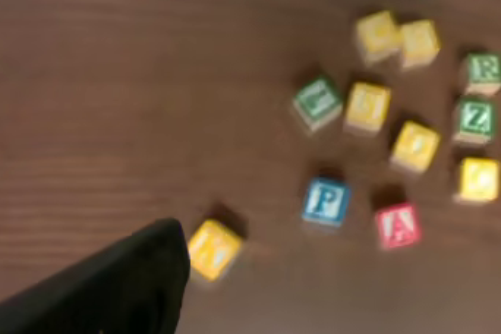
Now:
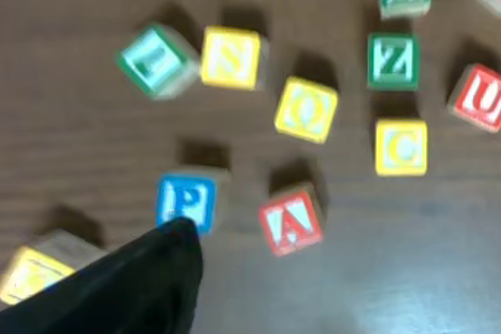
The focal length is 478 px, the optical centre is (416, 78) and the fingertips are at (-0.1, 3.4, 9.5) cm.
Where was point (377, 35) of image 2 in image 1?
[466, 101]
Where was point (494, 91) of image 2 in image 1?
out of view
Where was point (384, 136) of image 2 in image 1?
[469, 169]
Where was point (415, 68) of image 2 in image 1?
[491, 124]
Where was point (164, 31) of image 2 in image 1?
[326, 82]
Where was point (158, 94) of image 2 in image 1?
[315, 123]
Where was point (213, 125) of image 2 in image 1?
[343, 154]
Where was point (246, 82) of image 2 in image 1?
[376, 122]
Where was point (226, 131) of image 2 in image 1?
[352, 160]
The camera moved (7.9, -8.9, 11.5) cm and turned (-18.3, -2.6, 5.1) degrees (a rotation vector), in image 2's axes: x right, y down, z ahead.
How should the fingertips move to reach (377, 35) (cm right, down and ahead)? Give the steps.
Same point in image 1: (466, 101)
Lens distortion: small
Without the rotation = (466, 101) rotated by (18.3, 2.6, -5.1) degrees = (485, -61)
Disparity in x = 485 - 377 = 108 px
Pixels from centre = 485 - 416 = 69 px
Depth = (focal length * move right - pixels from centre * move ahead) / disparity = (478 * 7.9 - 69 * 11.5) / 108 = (3776.2 - 793.5) / 108 = 2982.7 / 108 = 27.6 cm
Right of the camera = (x - centre x) * depth / focal length = (377 - 416) * 27.6 / 478 = -2.3 cm
Down from the camera = (y - centre y) * depth / focal length = (35 - 78) * 27.6 / 478 = -2.5 cm
Offset = (right, down, depth) - fingertips = (-2.3, -2.5, 27.6) - (-0.1, 3.4, 9.5) = (-2.2, -5.9, 18.1) cm
Between the fingers? no
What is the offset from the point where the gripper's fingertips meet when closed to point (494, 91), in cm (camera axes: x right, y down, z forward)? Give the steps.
Same point in image 1: out of view, so can't triangulate
Depth by eye: about 28.2 cm
Right of the camera = (x - centre x) * depth / focal length = (494 - 416) * 28.2 / 478 = 4.6 cm
Down from the camera = (y - centre y) * depth / focal length = (91 - 78) * 28.2 / 478 = 0.8 cm
Offset = (right, down, depth) - fingertips = (4.6, 0.8, 28.2) - (-0.1, 3.4, 9.5) = (4.7, -2.6, 18.7) cm
Between the fingers? no
